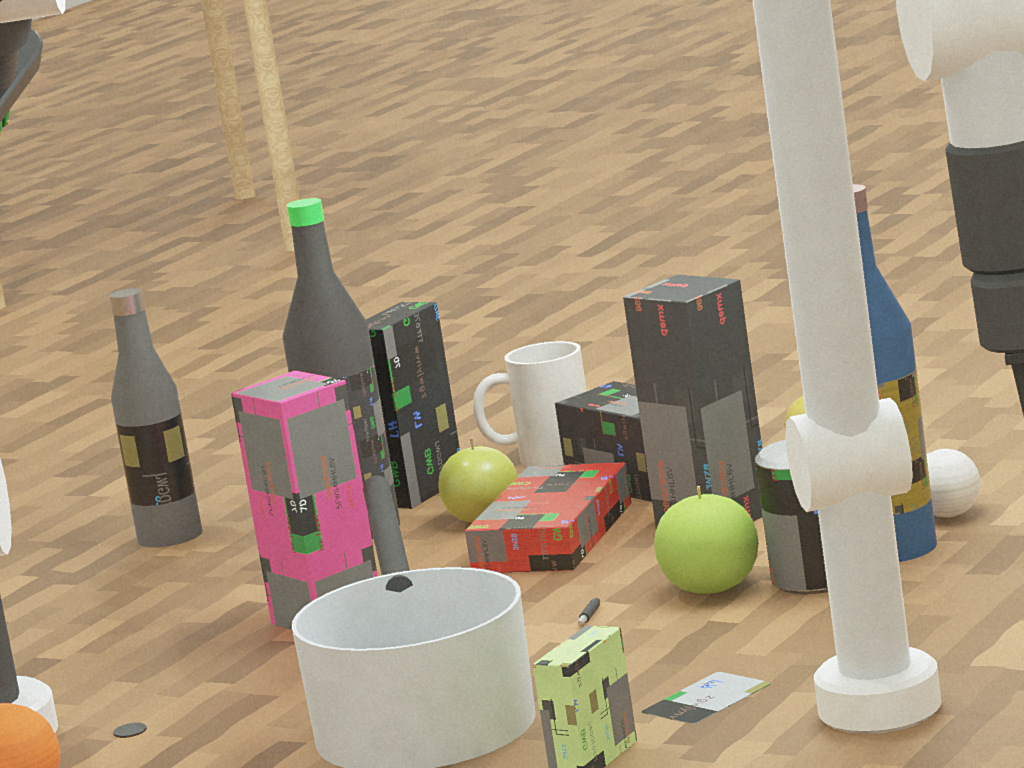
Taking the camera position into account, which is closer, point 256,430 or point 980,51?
point 980,51

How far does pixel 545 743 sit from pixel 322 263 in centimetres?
68.8

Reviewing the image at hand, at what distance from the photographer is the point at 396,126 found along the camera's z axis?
478.4 cm

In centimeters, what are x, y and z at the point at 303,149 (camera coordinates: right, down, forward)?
(-30.0, -33.7, 471.8)

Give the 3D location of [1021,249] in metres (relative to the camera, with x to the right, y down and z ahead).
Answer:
(0.269, -0.071, 1.730)

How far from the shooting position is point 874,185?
12.971 feet

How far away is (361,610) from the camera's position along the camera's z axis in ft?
8.151

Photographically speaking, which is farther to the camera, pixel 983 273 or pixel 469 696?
pixel 469 696

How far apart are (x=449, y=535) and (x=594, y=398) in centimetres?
18.9

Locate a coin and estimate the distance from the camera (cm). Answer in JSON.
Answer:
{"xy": [129, 730], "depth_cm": 251.5}

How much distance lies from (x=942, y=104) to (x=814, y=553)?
6.176 feet

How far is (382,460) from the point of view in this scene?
2.893m

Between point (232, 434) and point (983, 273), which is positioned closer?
point (983, 273)

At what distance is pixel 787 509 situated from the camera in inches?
101.27

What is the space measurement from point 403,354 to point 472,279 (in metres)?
0.850

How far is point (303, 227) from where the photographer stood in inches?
111.89

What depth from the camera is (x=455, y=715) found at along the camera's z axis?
2.348 meters

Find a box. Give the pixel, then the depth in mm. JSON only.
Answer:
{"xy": [585, 699], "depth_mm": 2283}

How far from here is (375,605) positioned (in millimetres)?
2489
